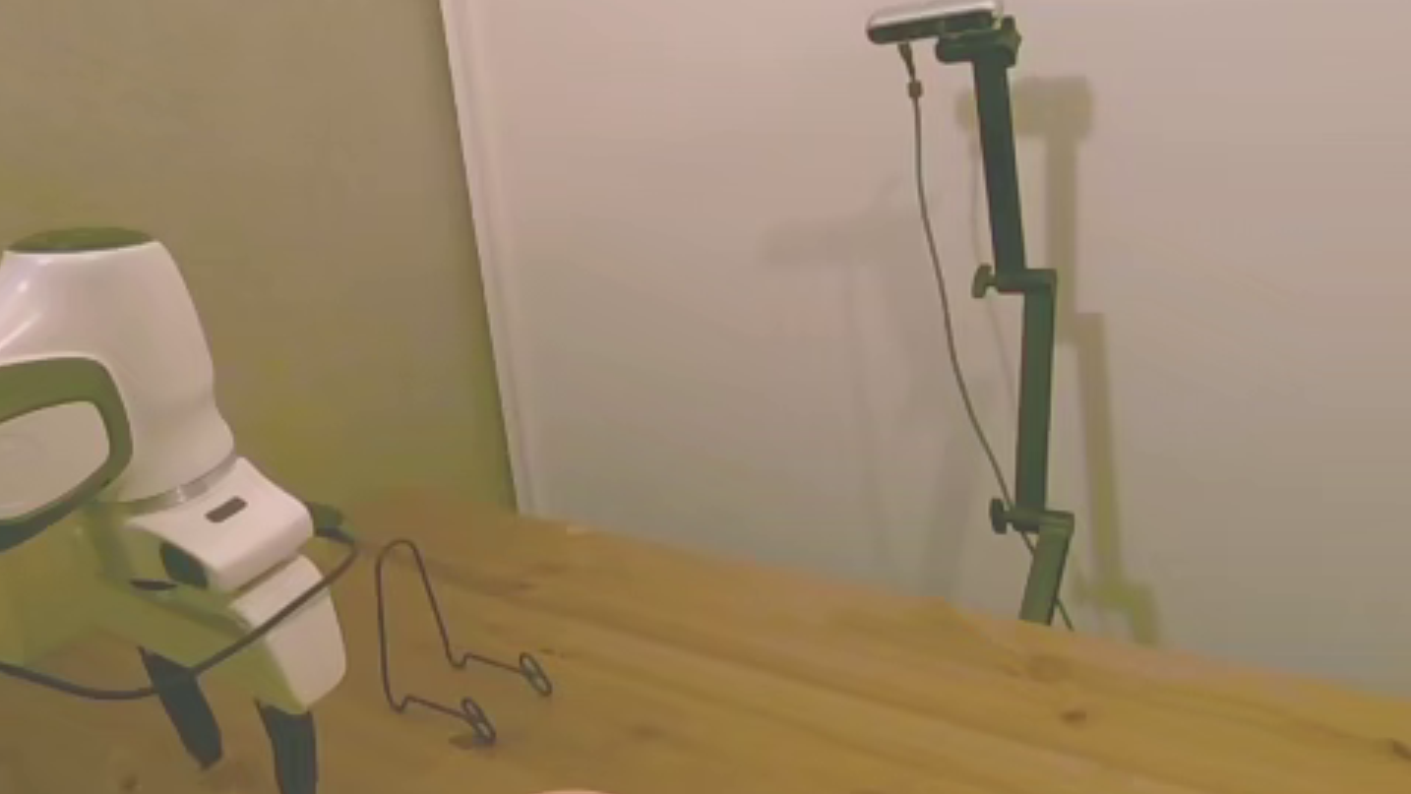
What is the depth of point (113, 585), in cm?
67.8
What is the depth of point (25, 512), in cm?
51.7
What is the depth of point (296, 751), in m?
0.658
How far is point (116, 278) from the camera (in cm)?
55.6
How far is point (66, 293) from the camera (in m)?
0.544
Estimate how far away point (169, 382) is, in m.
0.579
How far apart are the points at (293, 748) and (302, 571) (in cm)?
12.4
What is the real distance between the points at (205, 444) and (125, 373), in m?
0.061
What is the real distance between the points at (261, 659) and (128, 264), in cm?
21.4
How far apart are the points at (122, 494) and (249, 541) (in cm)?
7.0
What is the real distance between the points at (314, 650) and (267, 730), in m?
0.082
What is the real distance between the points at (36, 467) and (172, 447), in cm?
8.0
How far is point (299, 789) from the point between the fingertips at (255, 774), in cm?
5.0
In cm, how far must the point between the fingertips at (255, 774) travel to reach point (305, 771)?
5.4
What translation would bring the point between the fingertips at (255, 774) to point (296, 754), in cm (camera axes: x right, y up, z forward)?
3.6, 2.8, -4.6
